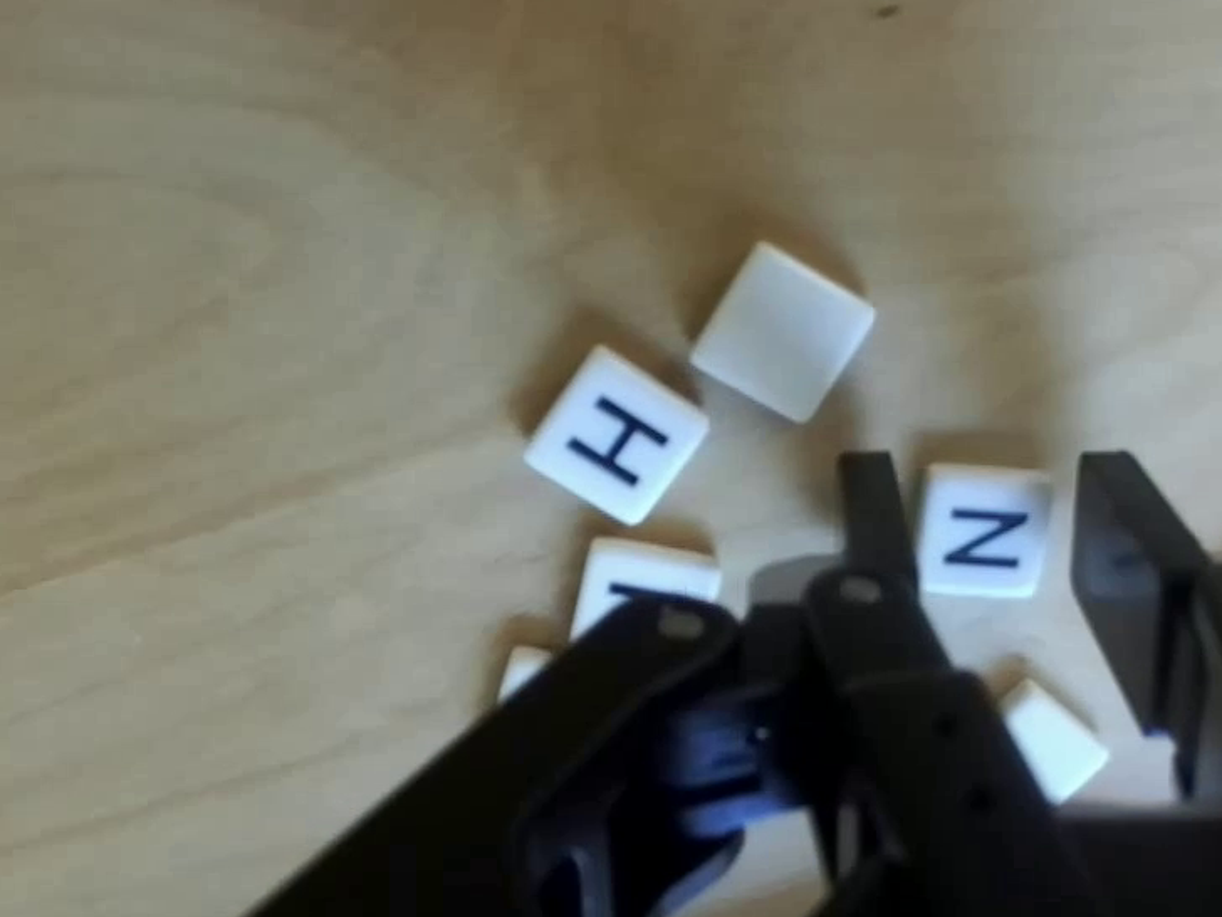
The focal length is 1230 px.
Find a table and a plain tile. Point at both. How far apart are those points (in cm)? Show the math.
Table: pixel (113, 272), depth ≈ 15.5 cm
Plain tile: pixel (784, 331), depth ≈ 16.1 cm
Difference in the image plane ≈ 8.5 cm
Depth difference = 16.1 - 15.5 = 0.6 cm
Straight-line distance = √(difference in the image plane² + depth difference²) = √(8.5² + 0.6²) = 8.5 cm
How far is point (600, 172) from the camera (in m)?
0.156
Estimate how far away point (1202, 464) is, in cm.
17.9
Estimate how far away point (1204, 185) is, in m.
0.164
